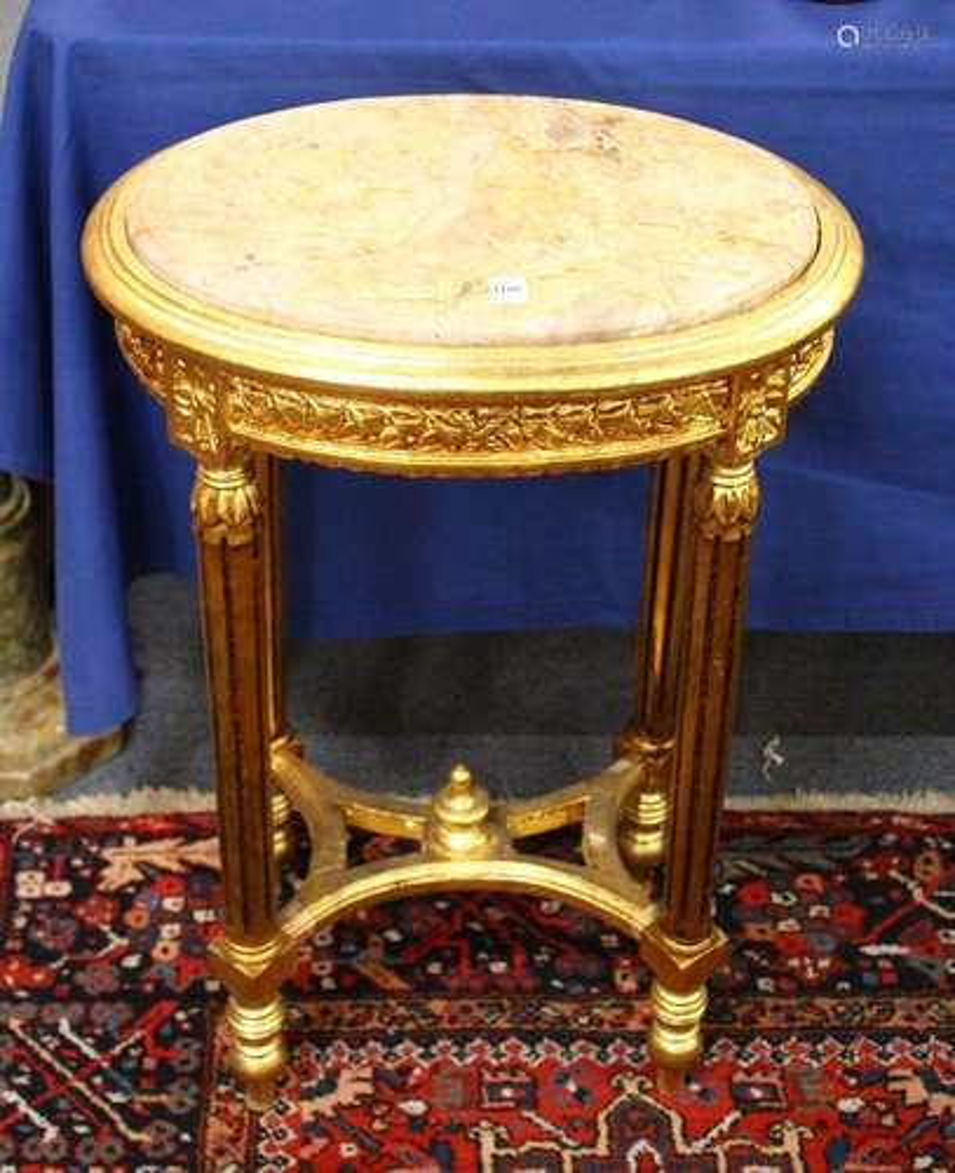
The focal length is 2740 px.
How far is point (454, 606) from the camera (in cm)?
287.3
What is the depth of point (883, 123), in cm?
257.5
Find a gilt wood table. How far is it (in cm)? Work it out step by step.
Pixel: (472, 378)
Edges: (472, 97), (662, 1075)
Span in pixels = sqrt((662 - 472)^2 + (1075 - 97)^2) = 996 px
Actual span ≈ 80.6 cm
Distance = focal length * actual span / span in pixels = 2740 * 80.6 / 996 = 221.7 cm
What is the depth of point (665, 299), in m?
2.097
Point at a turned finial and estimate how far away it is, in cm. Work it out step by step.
Pixel: (461, 819)
Edges: (461, 765), (461, 857)
Span in pixels = 857 - 765 = 92 px
Actual span ≈ 8.8 cm
Distance = focal length * actual span / span in pixels = 2740 * 8.8 / 92 = 262.1 cm
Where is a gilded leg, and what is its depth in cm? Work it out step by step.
Pixel: (240, 758)
Edges: (226, 468), (259, 1101)
Span in pixels = sqrt((259 - 226)^2 + (1101 - 468)^2) = 634 px
Actual span ≈ 54.8 cm
Distance = focal length * actual span / span in pixels = 2740 * 54.8 / 634 = 236.8 cm
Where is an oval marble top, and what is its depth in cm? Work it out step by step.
Pixel: (472, 221)
Edges: (125, 217), (815, 226)
Span in pixels = sqrt((815 - 125)^2 + (226 - 217)^2) = 690 px
Actual span ≈ 55.8 cm
Distance = focal length * actual span / span in pixels = 2740 * 55.8 / 690 = 221.6 cm
